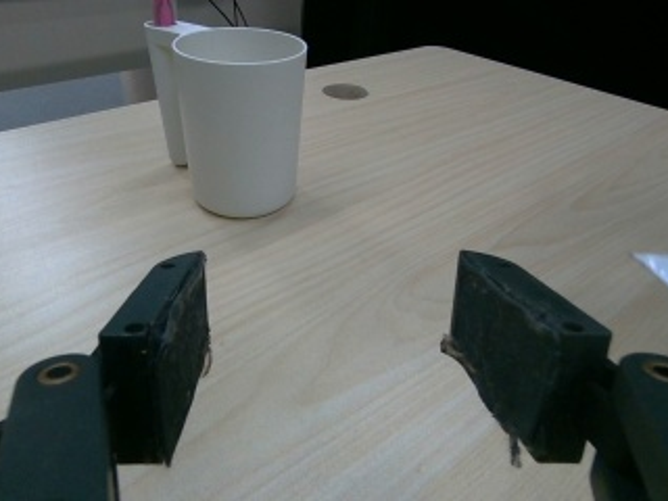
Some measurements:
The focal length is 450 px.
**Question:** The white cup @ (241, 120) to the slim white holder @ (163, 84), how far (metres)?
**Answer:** About 0.089 m

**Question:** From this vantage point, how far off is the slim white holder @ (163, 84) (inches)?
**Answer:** About 11.3 in

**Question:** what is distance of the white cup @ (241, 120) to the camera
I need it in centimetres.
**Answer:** About 23.7 cm

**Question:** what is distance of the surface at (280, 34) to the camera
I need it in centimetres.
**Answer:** About 27.2 cm

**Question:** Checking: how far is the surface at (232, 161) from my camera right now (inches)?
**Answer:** About 10.0 in

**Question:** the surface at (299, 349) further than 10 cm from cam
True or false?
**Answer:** True

